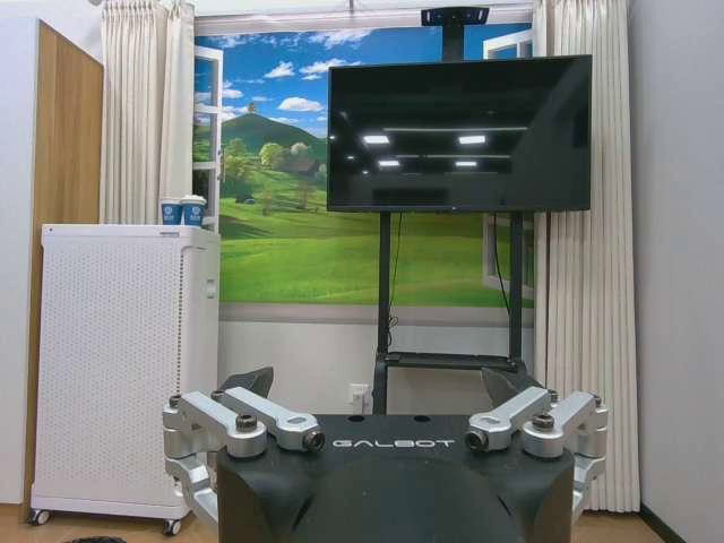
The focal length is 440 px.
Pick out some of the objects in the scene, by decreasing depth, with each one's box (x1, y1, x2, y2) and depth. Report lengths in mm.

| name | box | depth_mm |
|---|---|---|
| landscape wall mural | [196, 24, 529, 307] | 1958 |
| cream curtain | [100, 0, 193, 224] | 1887 |
| white wall socket | [347, 383, 372, 414] | 1884 |
| black TV stand | [372, 212, 524, 414] | 1695 |
| cream curtain | [534, 0, 640, 511] | 1682 |
| blue paper cup | [161, 198, 182, 225] | 1631 |
| wooden cabinet | [0, 18, 103, 505] | 1623 |
| black flat-screen television | [327, 55, 592, 212] | 1621 |
| blue paper cup | [181, 196, 206, 226] | 1615 |
| white perforated cabinet | [32, 225, 219, 519] | 1517 |

